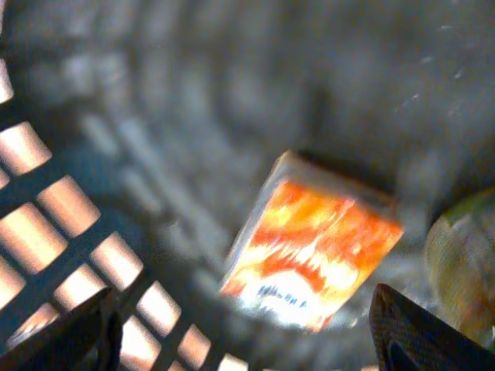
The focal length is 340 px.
From the fingertips, how far forward (along the gripper axis) is the orange packet?
A) 8.3 centimeters B) 1.9 centimeters C) 4.0 centimeters D) 0.9 centimeters
Answer: C
Compute the lateral displacement of the orange packet from the center of the fingertips.
A) 2.9 centimeters right B) 2.9 centimeters left
Answer: A
